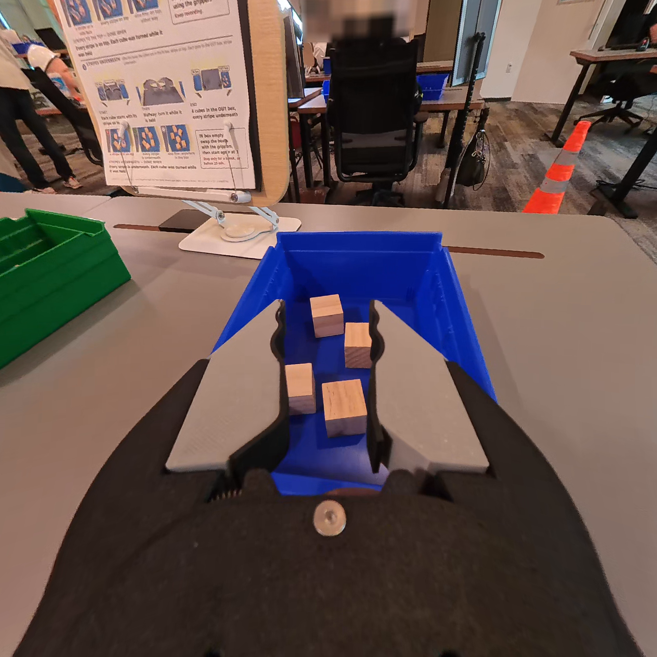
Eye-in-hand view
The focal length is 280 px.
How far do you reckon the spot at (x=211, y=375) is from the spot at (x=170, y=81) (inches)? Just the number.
19.0
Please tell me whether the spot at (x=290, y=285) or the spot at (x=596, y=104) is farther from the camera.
spot at (x=596, y=104)
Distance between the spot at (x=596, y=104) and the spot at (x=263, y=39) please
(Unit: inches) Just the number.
266.0
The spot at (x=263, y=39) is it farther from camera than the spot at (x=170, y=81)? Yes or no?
No
